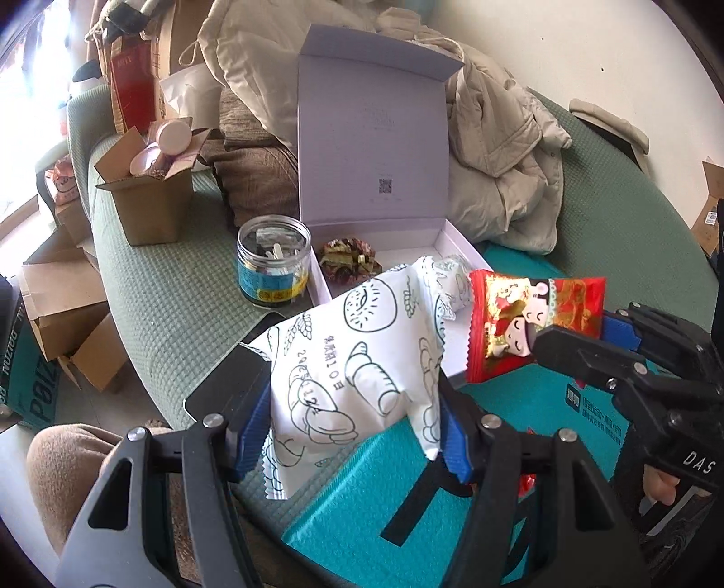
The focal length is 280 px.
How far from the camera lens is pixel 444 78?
0.312m

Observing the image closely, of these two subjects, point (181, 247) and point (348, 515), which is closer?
point (348, 515)

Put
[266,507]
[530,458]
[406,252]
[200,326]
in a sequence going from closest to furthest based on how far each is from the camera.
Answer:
[530,458]
[266,507]
[200,326]
[406,252]

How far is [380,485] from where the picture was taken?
20.7 cm

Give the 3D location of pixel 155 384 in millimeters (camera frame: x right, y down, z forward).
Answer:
(-218, 97, 232)

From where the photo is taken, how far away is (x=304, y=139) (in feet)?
0.958

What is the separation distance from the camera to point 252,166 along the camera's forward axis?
1.175ft

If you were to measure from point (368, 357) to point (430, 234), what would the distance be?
356 millimetres

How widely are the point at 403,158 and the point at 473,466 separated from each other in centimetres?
36.7

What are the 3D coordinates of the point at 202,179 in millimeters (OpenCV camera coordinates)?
(-288, -215, 430)

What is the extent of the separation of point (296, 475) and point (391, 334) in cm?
7.1

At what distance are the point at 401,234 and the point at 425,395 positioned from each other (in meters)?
0.330

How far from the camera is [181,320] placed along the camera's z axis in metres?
0.265

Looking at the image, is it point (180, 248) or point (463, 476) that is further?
point (180, 248)

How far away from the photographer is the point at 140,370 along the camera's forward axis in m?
0.238

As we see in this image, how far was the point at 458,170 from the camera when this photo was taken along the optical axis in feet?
1.313

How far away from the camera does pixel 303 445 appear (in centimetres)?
9.6
